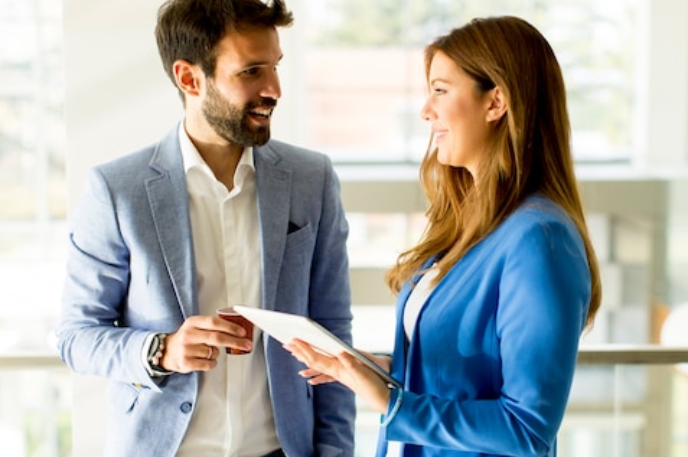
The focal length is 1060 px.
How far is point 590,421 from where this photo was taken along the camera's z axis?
269 centimetres

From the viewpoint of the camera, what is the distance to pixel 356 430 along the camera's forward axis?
2479 millimetres

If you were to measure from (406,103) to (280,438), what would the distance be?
1149 centimetres

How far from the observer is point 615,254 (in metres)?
12.4

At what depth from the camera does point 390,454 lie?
180 cm

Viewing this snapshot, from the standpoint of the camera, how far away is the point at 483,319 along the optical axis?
5.23 feet

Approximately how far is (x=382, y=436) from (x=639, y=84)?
1241 centimetres

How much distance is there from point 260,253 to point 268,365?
20cm

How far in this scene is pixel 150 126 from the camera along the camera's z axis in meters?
2.63

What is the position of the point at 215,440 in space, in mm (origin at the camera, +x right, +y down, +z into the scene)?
(-227, 375, 1880)

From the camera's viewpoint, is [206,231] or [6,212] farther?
[6,212]

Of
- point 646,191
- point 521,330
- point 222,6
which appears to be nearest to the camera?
point 521,330

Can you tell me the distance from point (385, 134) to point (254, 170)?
11316mm

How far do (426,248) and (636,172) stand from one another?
37.6 feet

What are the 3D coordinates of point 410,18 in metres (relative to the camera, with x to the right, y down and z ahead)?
(0.82, -2.60, 13.15)

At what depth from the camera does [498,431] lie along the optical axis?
1.52 meters

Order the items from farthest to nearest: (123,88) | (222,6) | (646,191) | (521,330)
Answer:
1. (646,191)
2. (123,88)
3. (222,6)
4. (521,330)

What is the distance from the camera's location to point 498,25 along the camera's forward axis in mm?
1608

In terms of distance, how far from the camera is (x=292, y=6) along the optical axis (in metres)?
12.8

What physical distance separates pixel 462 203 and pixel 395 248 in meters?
10.1

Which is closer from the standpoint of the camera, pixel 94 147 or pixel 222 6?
pixel 222 6

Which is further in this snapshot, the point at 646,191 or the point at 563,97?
the point at 646,191

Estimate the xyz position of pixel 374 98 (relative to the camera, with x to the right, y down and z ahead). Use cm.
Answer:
(38, -162, 1323)
